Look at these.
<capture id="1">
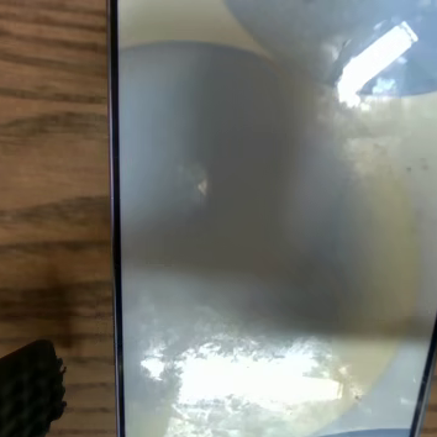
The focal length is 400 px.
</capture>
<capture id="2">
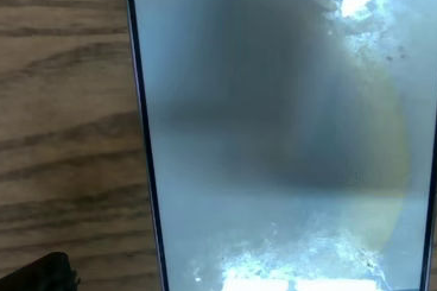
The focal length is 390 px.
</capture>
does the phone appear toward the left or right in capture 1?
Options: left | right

right

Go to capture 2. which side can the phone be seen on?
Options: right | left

right

